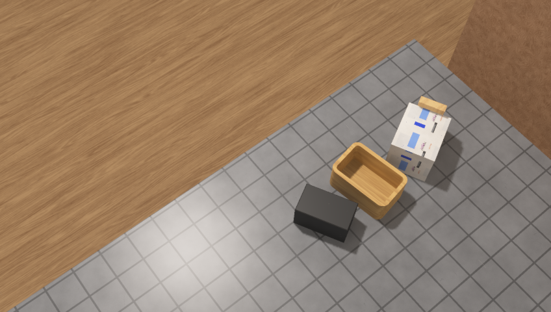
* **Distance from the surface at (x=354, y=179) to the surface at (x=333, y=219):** 0.119 m
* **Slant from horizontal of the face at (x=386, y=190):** 0°
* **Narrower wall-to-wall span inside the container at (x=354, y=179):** 0.061 m
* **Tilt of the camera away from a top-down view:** 29°
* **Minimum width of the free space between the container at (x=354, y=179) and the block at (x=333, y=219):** 0.019 m
